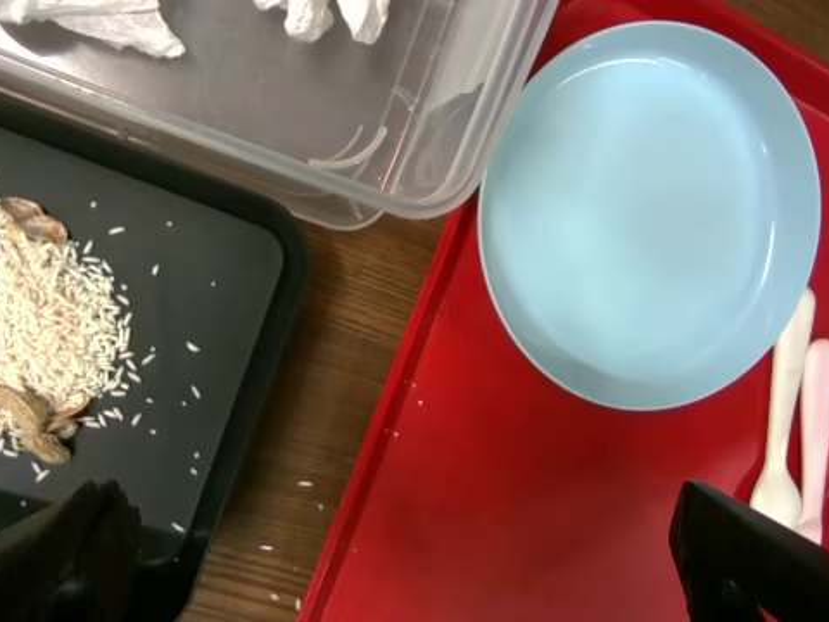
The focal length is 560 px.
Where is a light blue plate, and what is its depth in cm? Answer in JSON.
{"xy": [646, 206], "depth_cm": 28.6}
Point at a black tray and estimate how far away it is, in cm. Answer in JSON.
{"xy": [225, 284], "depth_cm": 25.0}
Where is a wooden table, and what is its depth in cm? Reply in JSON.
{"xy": [344, 415], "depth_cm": 27.1}
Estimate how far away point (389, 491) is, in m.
0.28
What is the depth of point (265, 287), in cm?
25.4
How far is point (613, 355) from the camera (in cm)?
29.1
